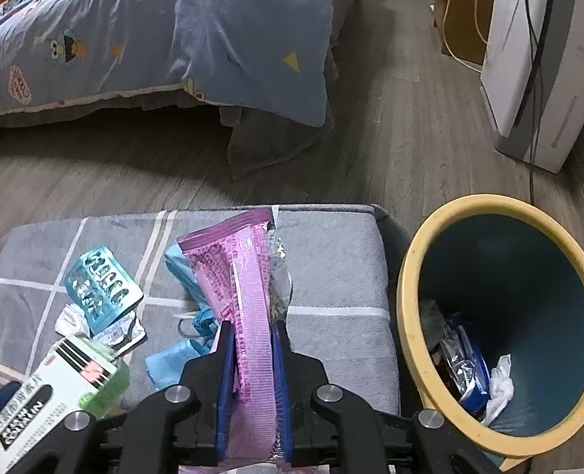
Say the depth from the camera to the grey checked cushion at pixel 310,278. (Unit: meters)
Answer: The camera is 0.299 m from the grey checked cushion at pixel 310,278.
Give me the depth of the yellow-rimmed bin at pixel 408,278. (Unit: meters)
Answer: Roughly 0.256 m.
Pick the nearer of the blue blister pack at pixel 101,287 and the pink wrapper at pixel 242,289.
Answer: The pink wrapper is closer to the camera.
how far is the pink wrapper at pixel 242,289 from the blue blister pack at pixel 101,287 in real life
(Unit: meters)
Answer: Straight line: 0.254 m.
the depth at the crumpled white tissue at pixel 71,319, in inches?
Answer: It's 10.9 in away.
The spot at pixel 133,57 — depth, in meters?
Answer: Its depth is about 0.550 m.
